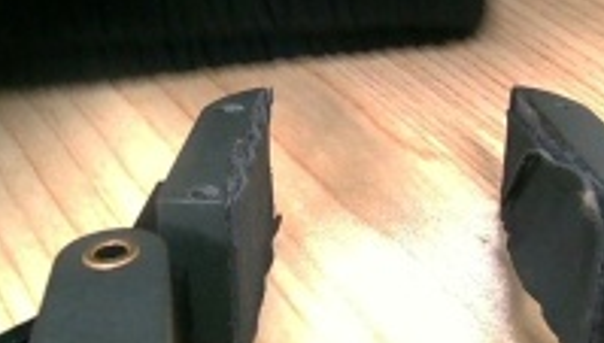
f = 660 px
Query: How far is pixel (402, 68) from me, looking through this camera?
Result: That's 13.3 centimeters.
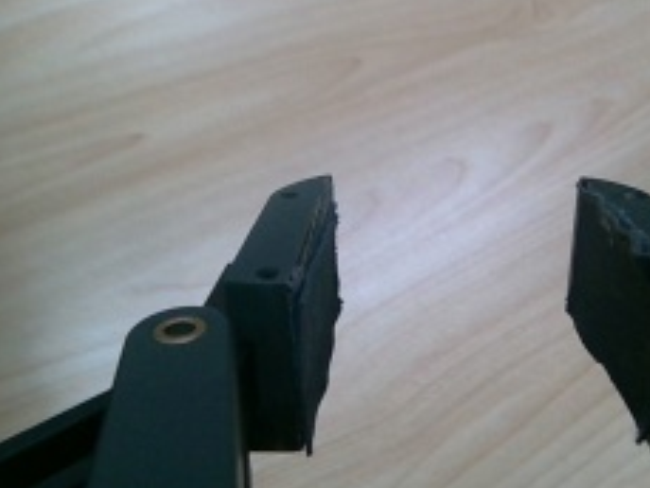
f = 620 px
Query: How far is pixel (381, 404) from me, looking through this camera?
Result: That's 22.1 centimeters.
